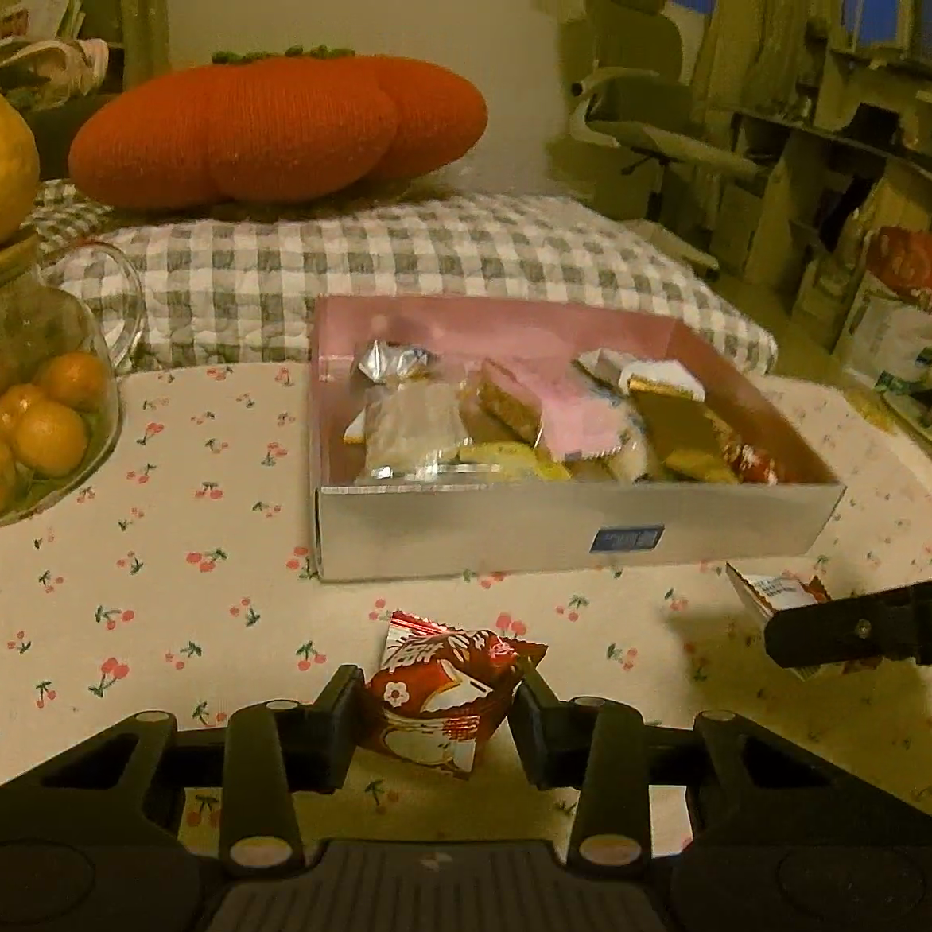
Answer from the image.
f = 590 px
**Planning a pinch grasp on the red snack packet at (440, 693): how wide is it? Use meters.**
A gripper closing on the red snack packet at (440, 693) needs an opening of about 0.031 m.

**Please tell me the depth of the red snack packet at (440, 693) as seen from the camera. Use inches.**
The camera sees the red snack packet at (440, 693) at a depth of 5.1 in.

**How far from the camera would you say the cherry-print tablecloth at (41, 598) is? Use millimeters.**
The distance from the camera to the cherry-print tablecloth at (41, 598) is 213 mm.

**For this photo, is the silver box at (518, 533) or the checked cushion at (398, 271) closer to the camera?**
In the comparison between the silver box at (518, 533) and the checked cushion at (398, 271), the closer to the camera is the silver box.

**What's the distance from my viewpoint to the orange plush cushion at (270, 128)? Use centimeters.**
Looking through the camera, the orange plush cushion at (270, 128) is about 30.7 cm away.

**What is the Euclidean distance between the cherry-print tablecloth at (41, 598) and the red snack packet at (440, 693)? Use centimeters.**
The cherry-print tablecloth at (41, 598) and the red snack packet at (440, 693) are 18.8 cm apart.

